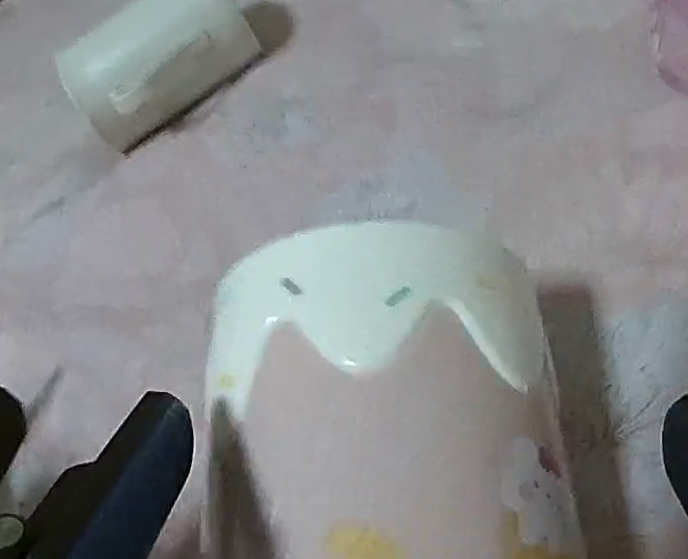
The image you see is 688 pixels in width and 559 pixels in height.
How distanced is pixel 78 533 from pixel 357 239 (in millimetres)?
78

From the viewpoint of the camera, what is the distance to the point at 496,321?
0.407 ft

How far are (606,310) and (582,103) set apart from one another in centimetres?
10.1

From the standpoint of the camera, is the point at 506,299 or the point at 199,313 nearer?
the point at 506,299

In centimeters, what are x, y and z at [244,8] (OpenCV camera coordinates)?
(-7.8, -19.7, 44.4)

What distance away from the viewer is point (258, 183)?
0.995 ft

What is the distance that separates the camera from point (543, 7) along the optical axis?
29.3 cm

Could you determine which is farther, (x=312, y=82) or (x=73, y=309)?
(x=312, y=82)

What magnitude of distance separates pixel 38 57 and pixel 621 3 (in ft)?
1.966

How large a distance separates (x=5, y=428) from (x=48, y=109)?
1.433ft

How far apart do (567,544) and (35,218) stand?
38.3 cm

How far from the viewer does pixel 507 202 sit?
0.743ft

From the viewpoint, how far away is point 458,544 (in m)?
0.098

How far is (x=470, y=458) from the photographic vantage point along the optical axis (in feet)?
0.348

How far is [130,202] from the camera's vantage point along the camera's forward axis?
341 mm

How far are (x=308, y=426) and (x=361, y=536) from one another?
0.022 metres

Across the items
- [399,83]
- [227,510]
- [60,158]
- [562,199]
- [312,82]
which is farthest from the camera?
[60,158]

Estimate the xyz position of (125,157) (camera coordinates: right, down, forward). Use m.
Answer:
(-0.136, -0.072, 0.377)

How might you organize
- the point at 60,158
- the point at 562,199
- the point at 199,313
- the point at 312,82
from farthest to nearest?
the point at 60,158, the point at 312,82, the point at 199,313, the point at 562,199

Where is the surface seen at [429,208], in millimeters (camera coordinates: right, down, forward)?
(32, -27, 244)

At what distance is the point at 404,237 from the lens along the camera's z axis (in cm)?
13.0

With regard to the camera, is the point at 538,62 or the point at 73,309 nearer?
the point at 538,62

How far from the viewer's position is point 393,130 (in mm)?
282
